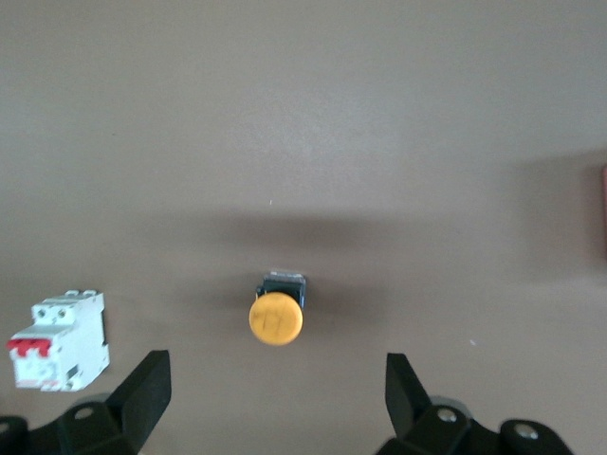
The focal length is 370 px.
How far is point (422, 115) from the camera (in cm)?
31.8
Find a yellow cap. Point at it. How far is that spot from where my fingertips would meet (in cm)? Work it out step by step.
Where the fingertips would meet: pixel (281, 362), depth ~ 16.4 cm
Yellow cap: pixel (275, 317), depth ~ 26.4 cm
Ahead = object depth - fingertip depth = 26.4 - 16.4 = 10.0 cm
Right of the fingertips ~ -1.1 cm
Down from the fingertips ~ 0.4 cm
Distance = sqrt(ahead**2 + right**2 + down**2) = sqrt(10.0**2 + (-1.1)**2 + 0.4**2) = 10.1 cm
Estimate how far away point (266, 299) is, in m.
0.26
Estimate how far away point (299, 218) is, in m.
0.33
